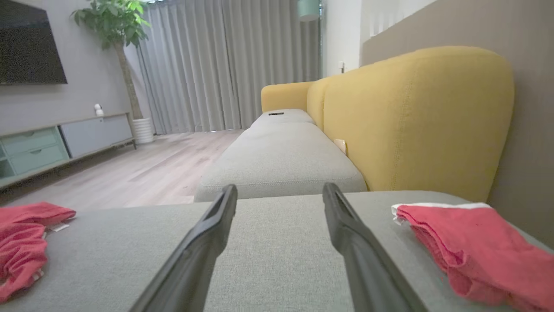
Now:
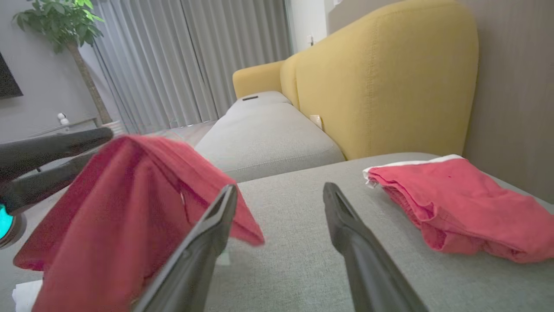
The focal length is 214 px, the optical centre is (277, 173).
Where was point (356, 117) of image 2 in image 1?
[384, 149]
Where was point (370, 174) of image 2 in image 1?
[399, 211]
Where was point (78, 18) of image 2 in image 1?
[128, 20]
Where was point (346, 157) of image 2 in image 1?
[369, 187]
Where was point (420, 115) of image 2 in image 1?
[449, 156]
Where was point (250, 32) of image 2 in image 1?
[283, 51]
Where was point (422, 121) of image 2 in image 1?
[450, 162]
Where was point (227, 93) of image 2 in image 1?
[253, 105]
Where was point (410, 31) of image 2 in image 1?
[448, 76]
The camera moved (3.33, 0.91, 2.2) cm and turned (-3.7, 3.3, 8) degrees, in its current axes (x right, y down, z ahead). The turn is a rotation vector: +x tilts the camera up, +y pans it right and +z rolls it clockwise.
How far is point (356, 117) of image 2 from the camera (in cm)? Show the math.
Same point in image 1: (384, 149)
Lens distortion: small
Corrected for the turn = (384, 149) rotated by (3.7, -3.3, -8) degrees = (365, 122)
Parallax in x = 365 - 356 = 9 px, too small to triangulate
Depth by eye: about 58.2 cm
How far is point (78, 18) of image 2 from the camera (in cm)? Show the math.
Same point in image 1: (128, 20)
Lens distortion: too large to triangulate
Depth by eye: about 234.7 cm
